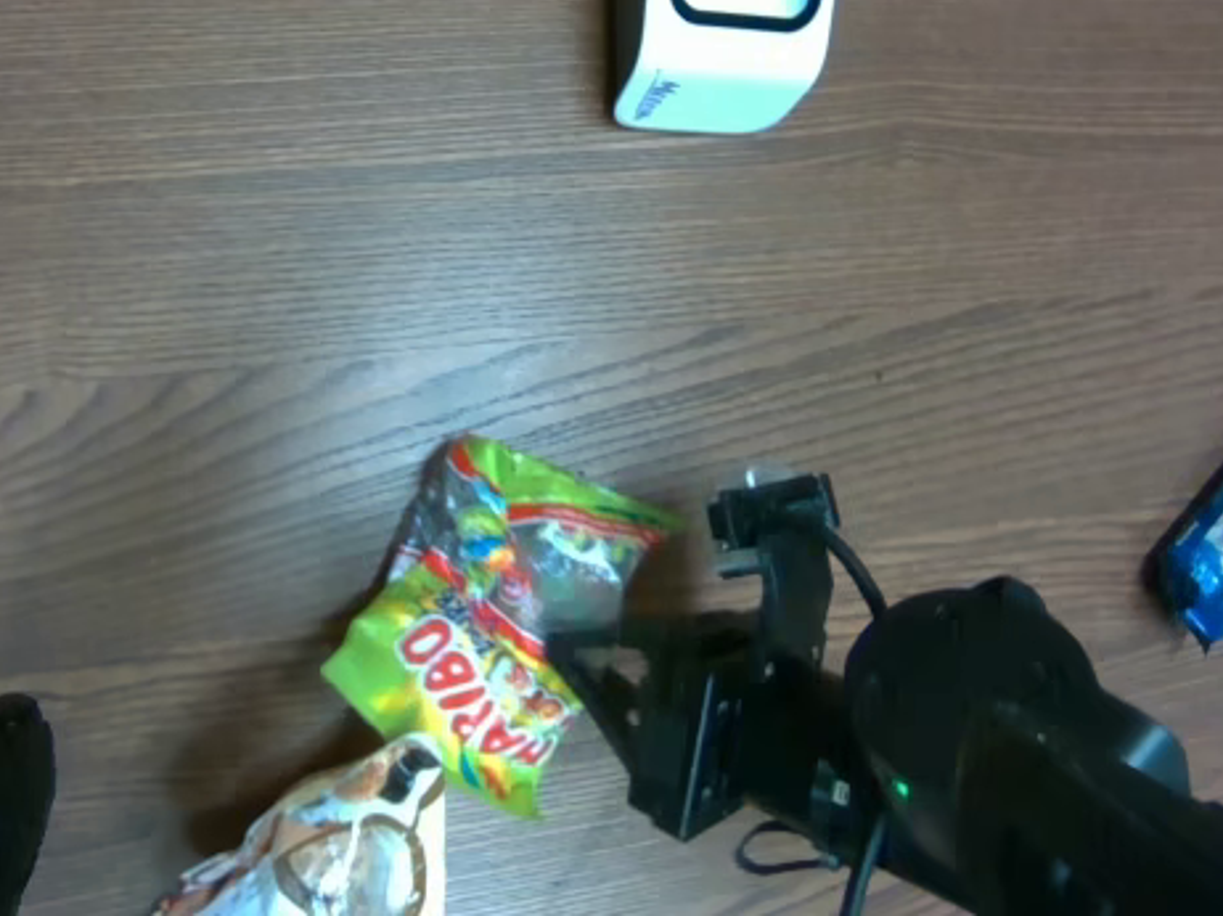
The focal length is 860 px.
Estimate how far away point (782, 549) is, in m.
0.314
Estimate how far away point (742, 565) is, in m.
0.327
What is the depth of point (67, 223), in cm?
38.3
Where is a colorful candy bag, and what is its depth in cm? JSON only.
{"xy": [528, 544], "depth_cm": 38.0}
